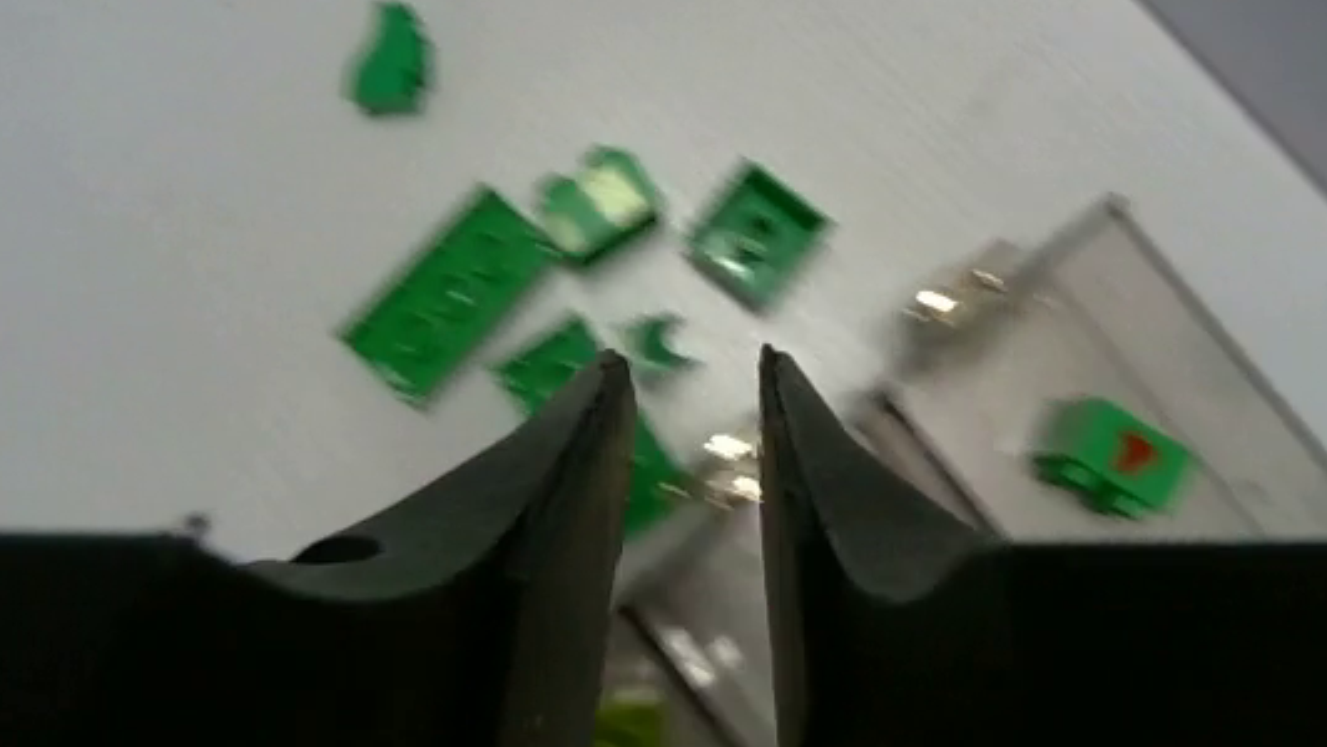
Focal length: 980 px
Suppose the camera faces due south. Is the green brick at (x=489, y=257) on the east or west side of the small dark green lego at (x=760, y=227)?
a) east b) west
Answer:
a
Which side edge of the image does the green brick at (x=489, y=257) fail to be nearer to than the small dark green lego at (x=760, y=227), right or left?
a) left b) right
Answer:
b
